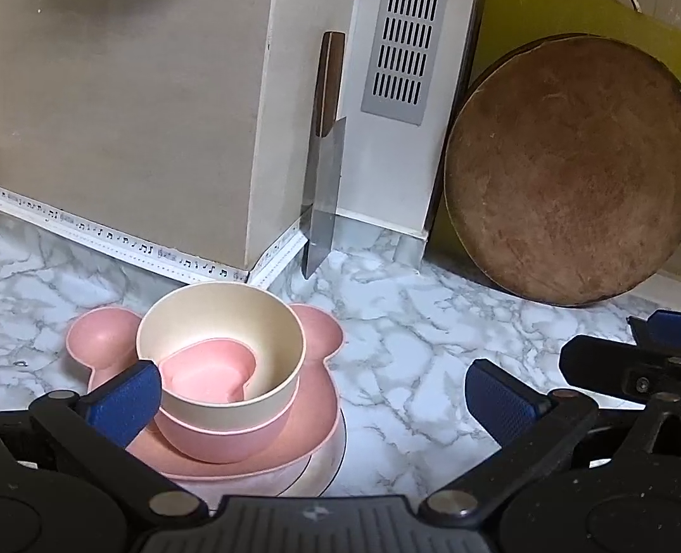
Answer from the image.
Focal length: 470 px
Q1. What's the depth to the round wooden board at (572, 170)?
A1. 536 millimetres

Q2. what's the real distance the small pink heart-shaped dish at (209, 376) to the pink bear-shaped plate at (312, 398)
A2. 88 millimetres

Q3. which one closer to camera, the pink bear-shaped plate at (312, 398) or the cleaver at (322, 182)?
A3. the pink bear-shaped plate

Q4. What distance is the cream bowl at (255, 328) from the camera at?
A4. 343 millimetres

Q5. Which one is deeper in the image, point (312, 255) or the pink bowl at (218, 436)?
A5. point (312, 255)

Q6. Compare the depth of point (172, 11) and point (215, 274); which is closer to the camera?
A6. point (172, 11)

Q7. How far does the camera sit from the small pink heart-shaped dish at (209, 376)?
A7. 324 millimetres

